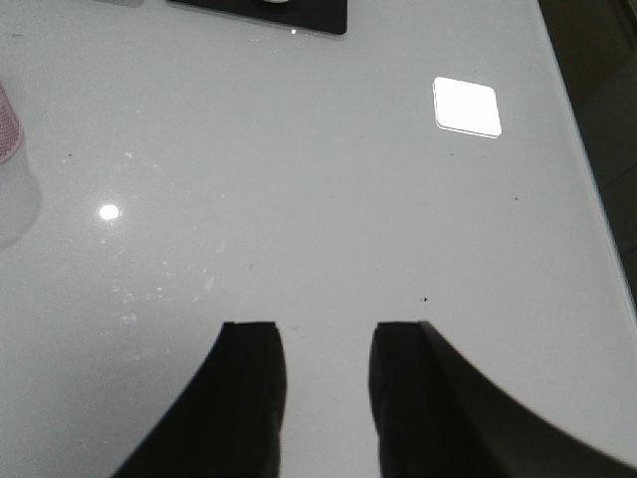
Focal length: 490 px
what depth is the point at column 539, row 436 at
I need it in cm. ~7.1 cm
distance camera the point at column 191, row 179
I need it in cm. ~43.2 cm
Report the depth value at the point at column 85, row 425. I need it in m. ~0.321 m
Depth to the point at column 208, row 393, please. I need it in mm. ~86 mm
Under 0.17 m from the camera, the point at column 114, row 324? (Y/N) N
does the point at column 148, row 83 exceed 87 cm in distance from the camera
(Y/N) N
